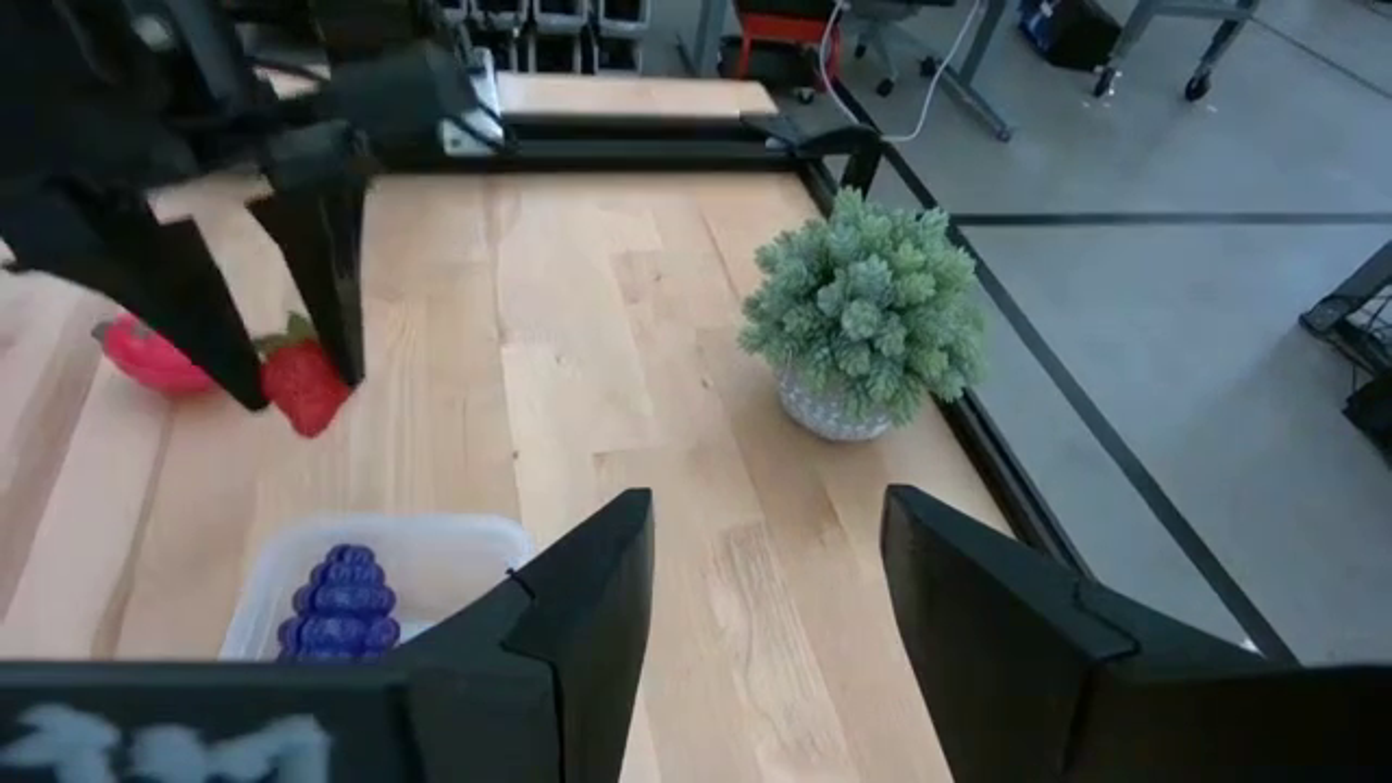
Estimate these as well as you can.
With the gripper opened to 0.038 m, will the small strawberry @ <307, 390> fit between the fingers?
yes
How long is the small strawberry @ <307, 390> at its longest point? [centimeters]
3.7 cm, roughly.
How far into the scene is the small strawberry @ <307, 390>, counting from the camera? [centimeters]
The small strawberry @ <307, 390> sits about 24.8 cm away.
